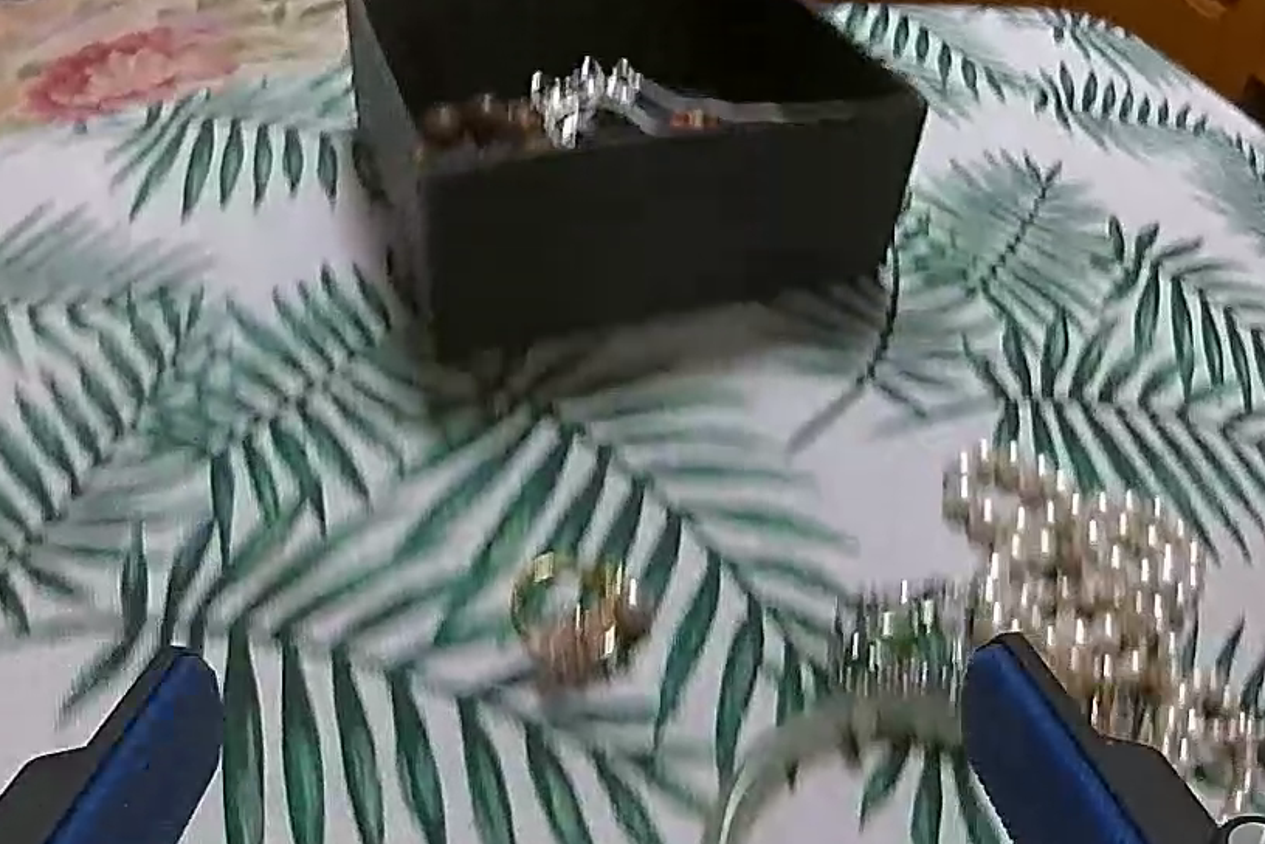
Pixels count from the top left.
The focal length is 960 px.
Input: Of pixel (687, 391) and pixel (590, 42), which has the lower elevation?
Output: Pixel (687, 391).
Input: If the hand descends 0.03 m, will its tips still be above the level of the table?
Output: Yep.
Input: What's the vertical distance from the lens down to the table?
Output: Approx. 0.161 m.
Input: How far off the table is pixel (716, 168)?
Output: Approx. 0.045 m.
